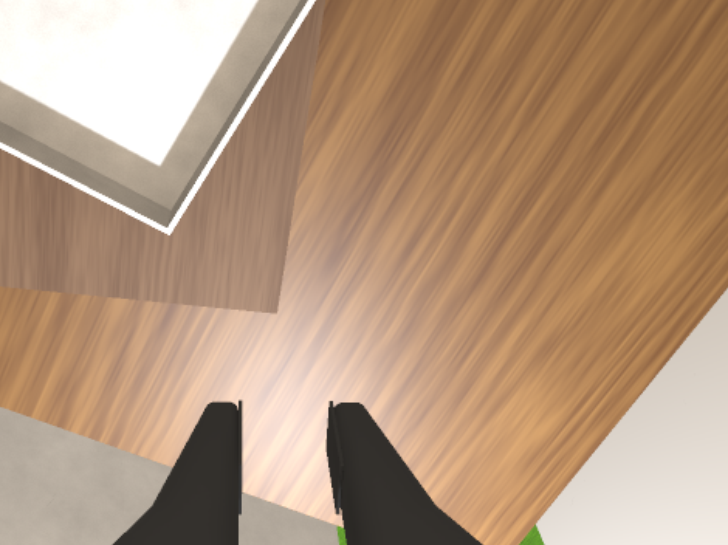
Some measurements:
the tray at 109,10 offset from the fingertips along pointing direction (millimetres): 324
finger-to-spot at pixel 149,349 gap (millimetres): 398
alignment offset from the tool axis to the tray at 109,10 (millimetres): 78 left, 15 up
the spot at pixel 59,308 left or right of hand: left
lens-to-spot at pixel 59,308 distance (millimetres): 512
